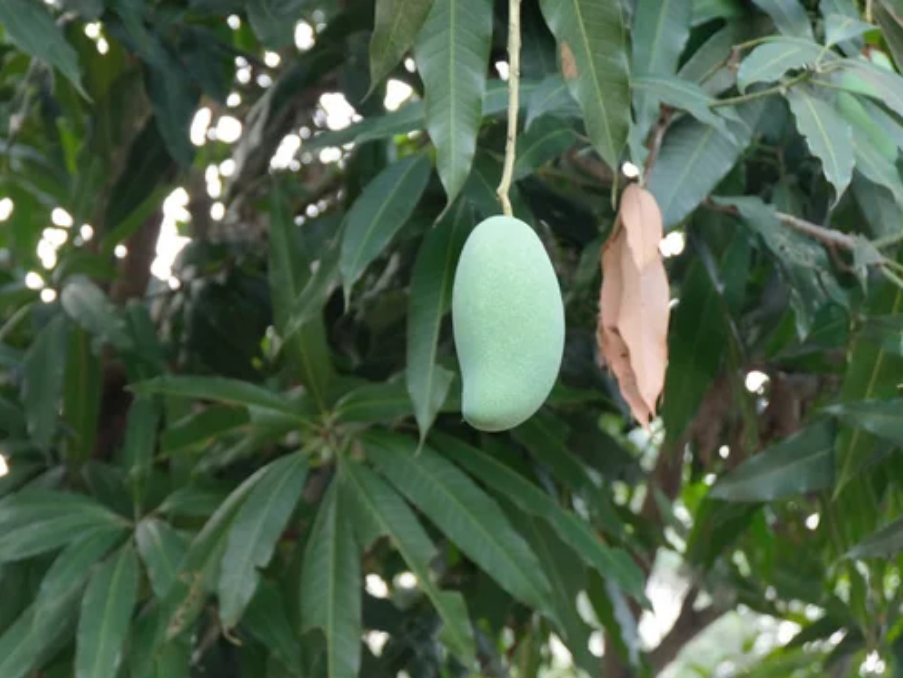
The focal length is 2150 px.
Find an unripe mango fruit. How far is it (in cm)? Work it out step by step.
Location: (506, 324)
Edges: (506, 217), (506, 428)
Size in the image = 428 - 217 = 211 px
Physical size ~ 10.5 cm
Distance = focal length * physical size / size in the image = 2150 * 10.5 / 211 = 107.0 cm
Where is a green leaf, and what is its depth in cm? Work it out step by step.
Location: (433, 313)
Edges: (420, 440), (458, 204)
Size in the image = sqrt((458 - 420)**2 + (440 - 204)**2) = 239 px
Physical size ~ 17.4 cm
Distance = focal length * physical size / size in the image = 2150 * 17.4 / 239 = 156.5 cm
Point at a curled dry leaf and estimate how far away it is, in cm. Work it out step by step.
Location: (635, 304)
Edges: (633, 184), (644, 426)
Size in the image = sqrt((644 - 633)**2 + (426 - 184)**2) = 242 px
Physical size ~ 14.8 cm
Distance = focal length * physical size / size in the image = 2150 * 14.8 / 242 = 131.5 cm
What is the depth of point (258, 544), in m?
1.743
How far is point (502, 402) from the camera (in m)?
1.051
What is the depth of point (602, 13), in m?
1.236
